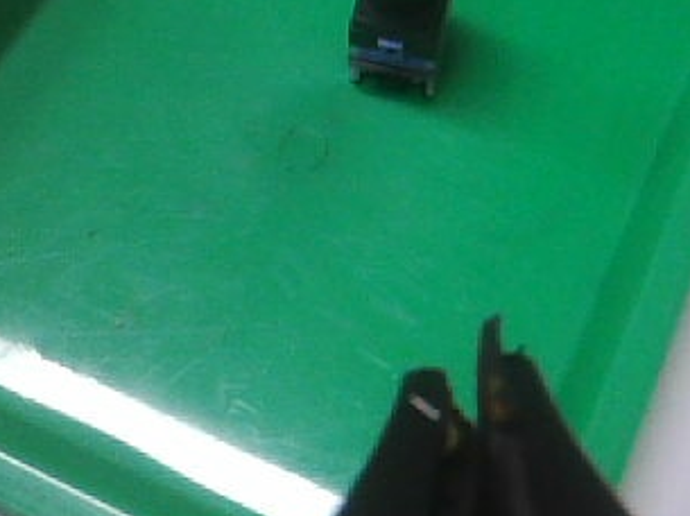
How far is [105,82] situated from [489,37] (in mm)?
131

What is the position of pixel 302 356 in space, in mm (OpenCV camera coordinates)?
(-12, 29, 338)

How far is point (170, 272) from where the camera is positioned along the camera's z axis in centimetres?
34.9

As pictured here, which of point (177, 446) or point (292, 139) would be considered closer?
point (177, 446)

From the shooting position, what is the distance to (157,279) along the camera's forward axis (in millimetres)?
348

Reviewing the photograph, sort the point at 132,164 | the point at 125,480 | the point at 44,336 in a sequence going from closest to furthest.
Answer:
1. the point at 125,480
2. the point at 44,336
3. the point at 132,164

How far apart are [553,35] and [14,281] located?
193 millimetres

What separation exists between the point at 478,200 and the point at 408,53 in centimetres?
5.2

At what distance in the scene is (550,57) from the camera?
1.236 feet

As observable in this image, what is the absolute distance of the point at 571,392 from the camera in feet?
1.063

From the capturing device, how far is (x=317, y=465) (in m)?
0.325

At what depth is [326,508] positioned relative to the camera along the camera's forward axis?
1.053ft

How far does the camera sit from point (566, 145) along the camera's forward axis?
0.363m

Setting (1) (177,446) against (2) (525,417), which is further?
(1) (177,446)

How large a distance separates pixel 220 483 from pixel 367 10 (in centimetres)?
14.5

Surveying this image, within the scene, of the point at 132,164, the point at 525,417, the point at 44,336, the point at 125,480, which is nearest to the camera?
the point at 525,417

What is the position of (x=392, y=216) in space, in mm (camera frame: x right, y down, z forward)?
(15, -13, 355)

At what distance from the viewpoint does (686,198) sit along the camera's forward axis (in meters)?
0.325

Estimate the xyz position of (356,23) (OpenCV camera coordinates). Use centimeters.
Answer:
(0.3, -7.3, 34.3)

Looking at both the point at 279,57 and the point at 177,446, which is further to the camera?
the point at 279,57

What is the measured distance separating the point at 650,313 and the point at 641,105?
88 mm

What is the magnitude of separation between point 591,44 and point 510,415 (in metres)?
0.301

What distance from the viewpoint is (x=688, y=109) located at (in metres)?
0.354
